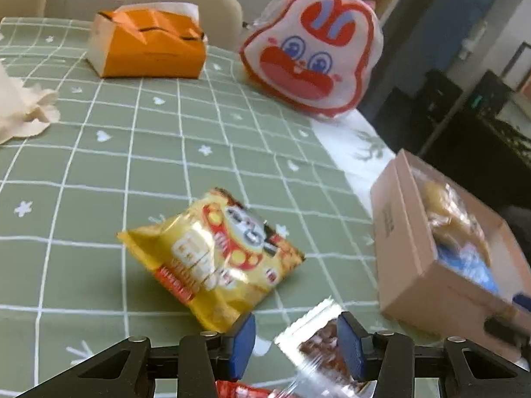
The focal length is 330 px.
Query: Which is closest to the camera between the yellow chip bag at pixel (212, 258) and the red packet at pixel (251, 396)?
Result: That would be the red packet.
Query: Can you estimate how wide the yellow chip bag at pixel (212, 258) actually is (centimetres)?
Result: roughly 6.9 cm
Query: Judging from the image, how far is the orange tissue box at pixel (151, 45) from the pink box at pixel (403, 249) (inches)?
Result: Somewhere around 14.2 in.
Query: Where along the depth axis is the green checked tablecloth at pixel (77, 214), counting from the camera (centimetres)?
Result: It's 17.7 cm away.
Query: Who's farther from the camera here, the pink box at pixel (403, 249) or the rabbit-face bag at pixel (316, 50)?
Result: My answer is the rabbit-face bag.
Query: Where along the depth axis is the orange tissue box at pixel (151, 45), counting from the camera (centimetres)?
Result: I'd estimate 31.3 cm.
